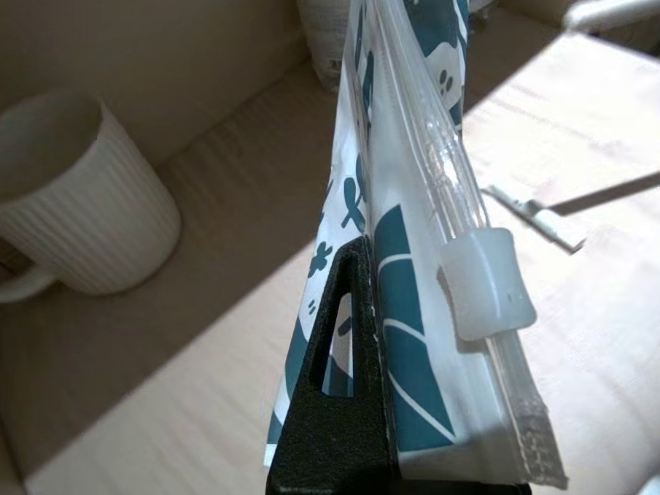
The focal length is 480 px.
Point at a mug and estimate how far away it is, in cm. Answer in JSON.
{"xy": [111, 225], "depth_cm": 26.6}
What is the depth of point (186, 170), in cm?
35.6
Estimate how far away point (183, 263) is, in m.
0.302
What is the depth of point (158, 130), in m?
0.351
